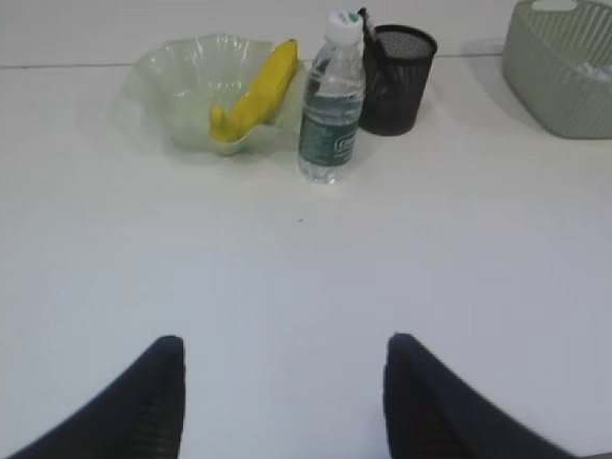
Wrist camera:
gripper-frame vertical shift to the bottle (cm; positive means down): -2.9
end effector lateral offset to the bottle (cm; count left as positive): -5.0
